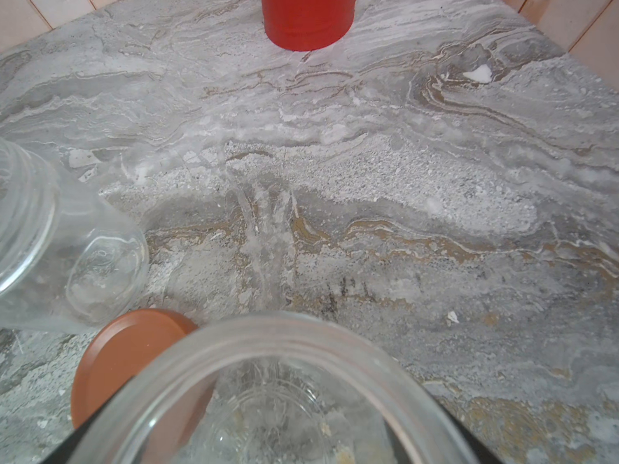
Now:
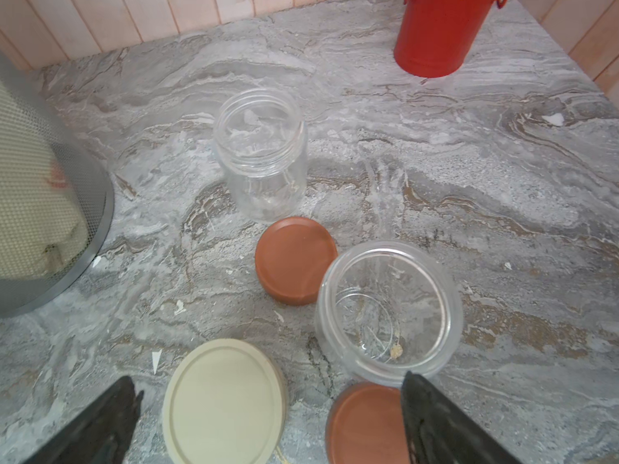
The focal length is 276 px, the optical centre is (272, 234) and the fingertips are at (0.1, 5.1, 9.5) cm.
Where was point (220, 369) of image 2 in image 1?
out of view
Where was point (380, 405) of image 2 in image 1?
out of view
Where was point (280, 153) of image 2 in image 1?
out of view
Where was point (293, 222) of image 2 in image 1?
[127, 322]
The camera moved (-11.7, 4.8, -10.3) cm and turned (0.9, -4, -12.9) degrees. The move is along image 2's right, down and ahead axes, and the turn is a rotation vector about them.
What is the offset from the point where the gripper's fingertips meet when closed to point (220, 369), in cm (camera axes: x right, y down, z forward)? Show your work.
Match in image 1: out of view, so can't triangulate
Depth ≈ 19.0 cm
Right of the camera ≈ -3.6 cm
Down from the camera ≈ 8.7 cm
From the fingertips = (right, down, depth) - fingertips = (-3.6, 8.7, 19.0) - (0.1, 5.1, 9.5) = (-3.7, 3.6, 9.5) cm
Between the fingers? no
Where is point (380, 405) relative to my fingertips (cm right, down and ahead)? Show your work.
Match in image 1: out of view, so can't triangulate
Depth ≈ 21.7 cm
Right of the camera ≈ 8.5 cm
Down from the camera ≈ 12.5 cm
From the fingertips = (right, down, depth) - fingertips = (8.5, 12.5, 21.7) - (0.1, 5.1, 9.5) = (8.4, 7.4, 12.2) cm
Between the fingers? no
